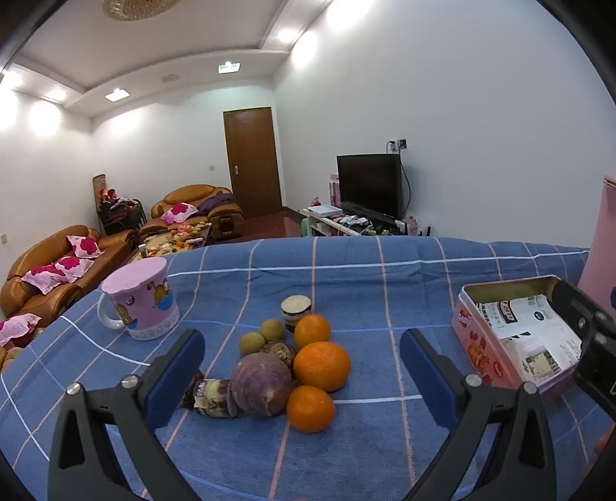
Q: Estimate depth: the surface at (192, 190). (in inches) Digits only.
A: 135.3
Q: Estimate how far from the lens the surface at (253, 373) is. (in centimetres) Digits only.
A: 15.0
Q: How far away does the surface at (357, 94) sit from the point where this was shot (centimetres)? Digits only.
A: 163.1
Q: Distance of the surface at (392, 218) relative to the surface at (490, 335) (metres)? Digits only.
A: 1.464
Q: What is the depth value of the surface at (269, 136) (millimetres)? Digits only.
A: 3889
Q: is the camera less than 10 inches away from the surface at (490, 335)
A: yes
